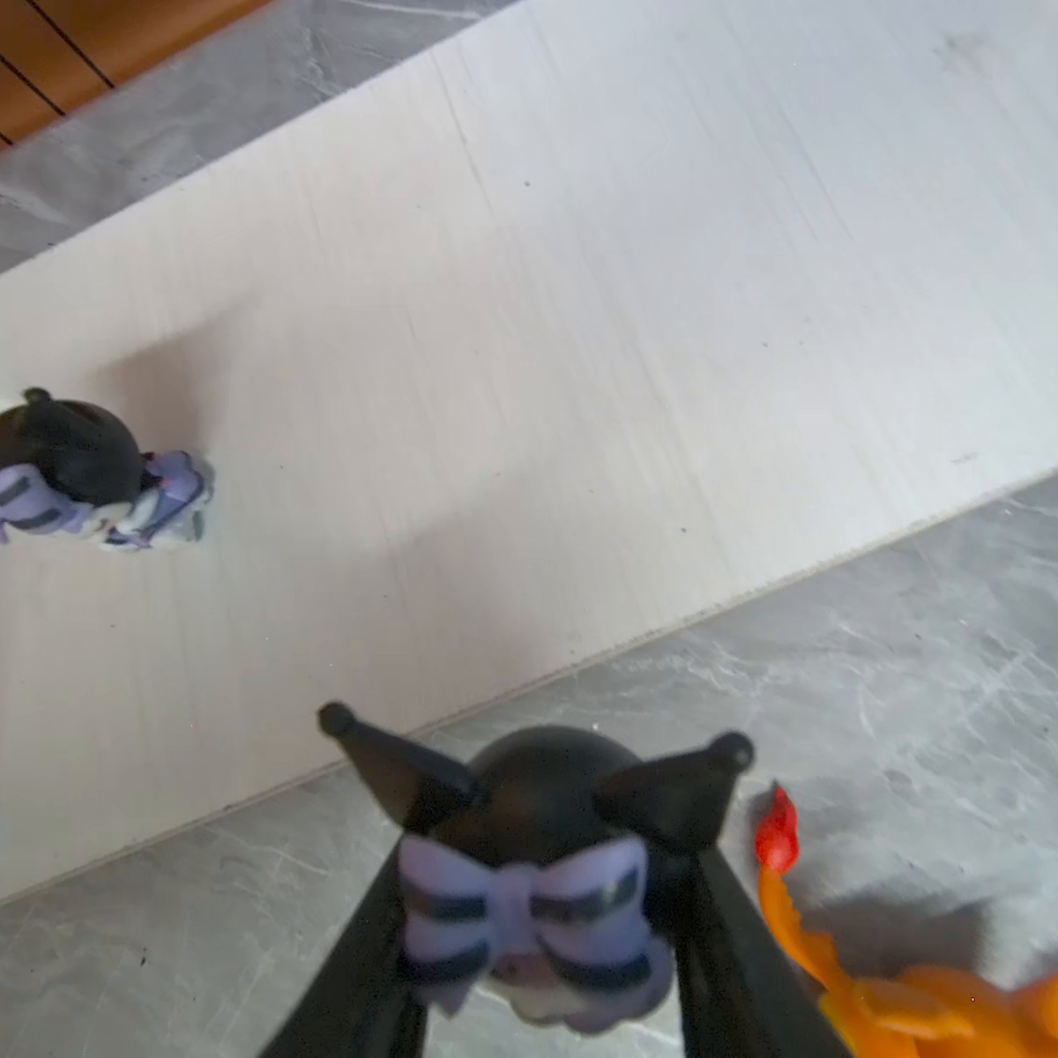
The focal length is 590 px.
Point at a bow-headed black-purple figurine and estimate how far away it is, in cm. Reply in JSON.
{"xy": [56, 472], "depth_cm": 13.9}
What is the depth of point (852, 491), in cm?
14.8
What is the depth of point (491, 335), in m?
0.175
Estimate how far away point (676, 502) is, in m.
0.155
